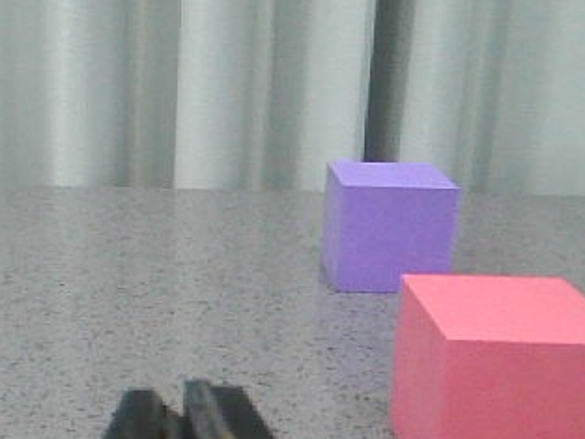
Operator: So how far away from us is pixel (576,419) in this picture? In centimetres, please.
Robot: 30.0 centimetres
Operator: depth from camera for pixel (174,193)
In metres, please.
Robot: 0.682 metres
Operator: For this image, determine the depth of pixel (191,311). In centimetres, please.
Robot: 45.4 centimetres
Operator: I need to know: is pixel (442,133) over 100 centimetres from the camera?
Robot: no
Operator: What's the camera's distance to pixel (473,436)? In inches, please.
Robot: 11.7 inches
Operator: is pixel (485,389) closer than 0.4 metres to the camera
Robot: yes
